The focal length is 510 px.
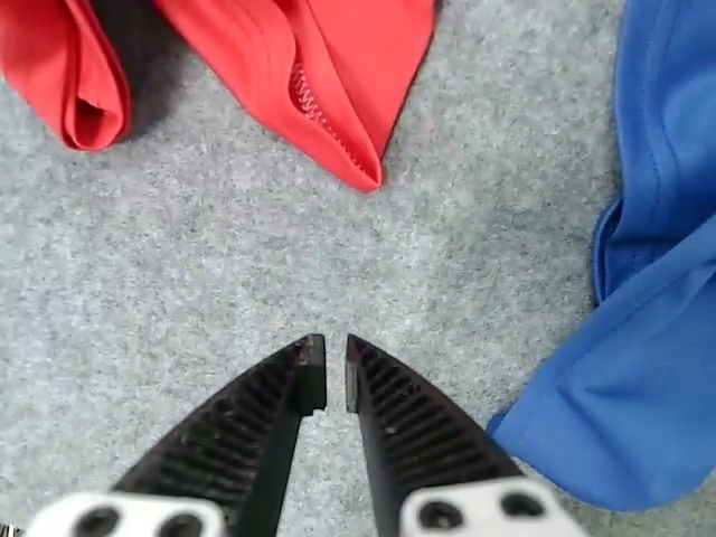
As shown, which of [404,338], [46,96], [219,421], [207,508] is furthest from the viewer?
[404,338]

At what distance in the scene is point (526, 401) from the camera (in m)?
0.183

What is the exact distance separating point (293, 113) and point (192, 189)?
56 mm

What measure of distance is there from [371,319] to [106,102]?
0.389ft

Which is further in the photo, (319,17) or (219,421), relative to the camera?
(319,17)

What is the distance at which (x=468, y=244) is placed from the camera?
18.7cm

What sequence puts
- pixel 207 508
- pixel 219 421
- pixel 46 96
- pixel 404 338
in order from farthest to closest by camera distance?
pixel 404 338
pixel 46 96
pixel 219 421
pixel 207 508

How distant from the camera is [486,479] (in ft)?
0.268

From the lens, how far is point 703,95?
0.162 metres

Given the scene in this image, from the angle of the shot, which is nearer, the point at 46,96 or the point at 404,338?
the point at 46,96

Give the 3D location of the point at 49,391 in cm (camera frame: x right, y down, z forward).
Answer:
(-12.7, 5.4, 21.9)

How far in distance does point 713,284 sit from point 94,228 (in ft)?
0.741

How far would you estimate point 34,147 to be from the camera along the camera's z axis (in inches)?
7.72

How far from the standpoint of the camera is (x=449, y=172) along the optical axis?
0.183 metres

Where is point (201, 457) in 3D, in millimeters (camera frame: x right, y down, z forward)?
(-25, 33, 89)

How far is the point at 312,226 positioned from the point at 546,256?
0.283 ft

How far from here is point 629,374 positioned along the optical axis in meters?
0.176

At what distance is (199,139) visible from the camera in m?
0.190

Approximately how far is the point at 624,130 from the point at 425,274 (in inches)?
3.15

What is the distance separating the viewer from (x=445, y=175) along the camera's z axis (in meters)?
0.183

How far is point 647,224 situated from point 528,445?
8.6 cm

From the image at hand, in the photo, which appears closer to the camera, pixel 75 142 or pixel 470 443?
pixel 470 443

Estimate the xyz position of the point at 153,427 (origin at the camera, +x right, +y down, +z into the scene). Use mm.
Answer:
(-82, 70, 218)
